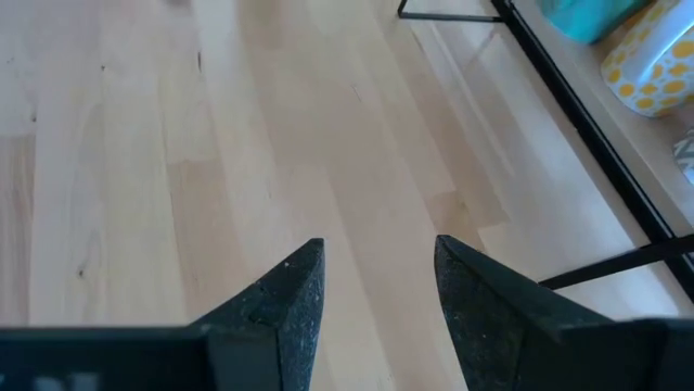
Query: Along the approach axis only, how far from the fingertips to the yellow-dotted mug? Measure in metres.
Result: Roughly 0.173 m
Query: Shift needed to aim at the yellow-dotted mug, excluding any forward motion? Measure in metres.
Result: Right 0.206 m, then up 0.054 m
